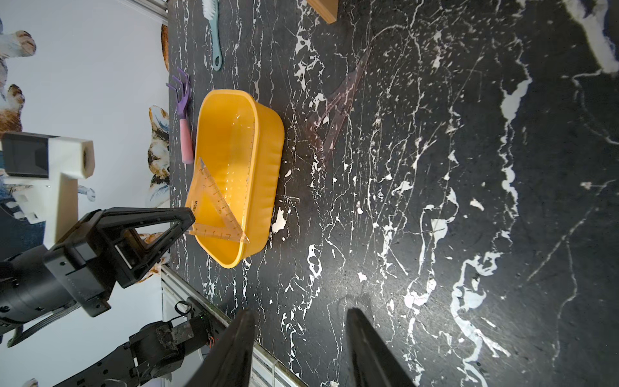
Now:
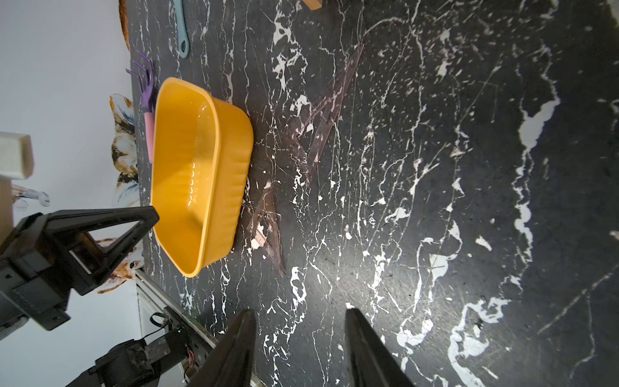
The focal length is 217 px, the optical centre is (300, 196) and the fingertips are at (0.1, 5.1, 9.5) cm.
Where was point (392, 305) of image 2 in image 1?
[399, 270]
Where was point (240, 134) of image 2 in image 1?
[275, 129]
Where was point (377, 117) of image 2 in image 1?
[383, 106]
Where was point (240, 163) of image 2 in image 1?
[274, 153]
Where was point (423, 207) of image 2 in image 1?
[424, 178]
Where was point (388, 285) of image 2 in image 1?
[395, 251]
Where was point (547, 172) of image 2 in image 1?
[526, 138]
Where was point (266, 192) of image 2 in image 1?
[287, 180]
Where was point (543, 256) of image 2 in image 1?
[527, 210]
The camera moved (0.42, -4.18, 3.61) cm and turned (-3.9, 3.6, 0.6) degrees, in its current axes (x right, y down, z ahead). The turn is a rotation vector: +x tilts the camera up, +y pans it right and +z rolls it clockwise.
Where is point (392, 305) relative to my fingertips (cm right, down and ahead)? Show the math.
In image 1: (399, 270)
Lens distortion: small
Without the rotation = (399, 270) rotated by (3.9, -3.6, -0.6) degrees = (382, 251)
Shift in y = 251 - 305 = -54 px
Pixels from centre = 251 - 196 = 55 px
Depth = (focal length * move down - pixels from centre * move ahead) / shift = (217 * (-4.18) - 55 * 3.61) / (-54) = (-907.06 - 198.55) / (-54) = -1105.61 / (-54) = 20.5 cm
Right of the camera: about 8.8 cm
Down from the camera: about 9.7 cm
Offset = (right, down, depth) - fingertips = (8.8, 9.7, 20.5) - (0.1, 5.1, 9.5) = (8.7, 4.6, 11.0) cm
If I closed now, would that point be between the fingertips? no
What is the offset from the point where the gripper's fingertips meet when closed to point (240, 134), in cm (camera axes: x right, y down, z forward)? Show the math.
In image 1: (275, 129)
Lens distortion: small
Without the rotation = (275, 129) rotated by (3.9, -3.6, -0.6) degrees = (259, 112)
Shift in y = 112 - 134 = -22 px
Pixels from centre = 112 - 196 = -84 px
Depth = (focal length * move down - pixels from centre * move ahead) / shift = (217 * (-4.18) - (-84) * 3.61) / (-22) = (-907.06 - (-303.24)) / (-22) = -603.82 / (-22) = 27.4 cm
Right of the camera: about -7.6 cm
Down from the camera: about -7.2 cm
Offset = (right, down, depth) - fingertips = (-7.6, -7.2, 27.4) - (0.1, 5.1, 9.5) = (-7.7, -12.3, 17.9) cm
If I closed now, would that point be between the fingertips? no
